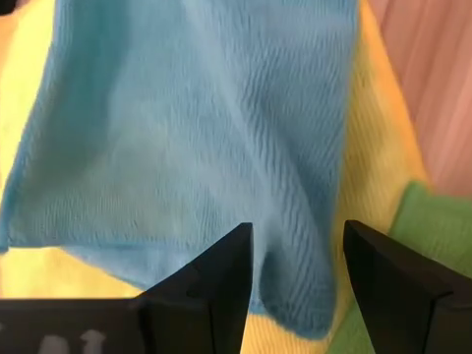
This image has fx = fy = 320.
> Could you tell me how far to the left or right the turquoise towel @ (x=182, y=137) is from the fingers?
(A) right by 5 cm (B) left by 5 cm
B
> Could you tell me how far to the left or right the yellow towel @ (x=7, y=39) is from the fingers?
(A) left by 23 cm (B) right by 23 cm
A
> How far forward until the jaws are level with the yellow towel @ (x=7, y=39)?
(A) 4 cm (B) 11 cm (C) 19 cm (D) 7 cm
C
> how far away is the turquoise towel @ (x=182, y=137) from the camera in this shot
(A) 15 cm (B) 8 cm
A
> From the end effector's own viewpoint, up or down to point at the yellow towel @ (x=7, y=39)?
(A) down (B) up
B
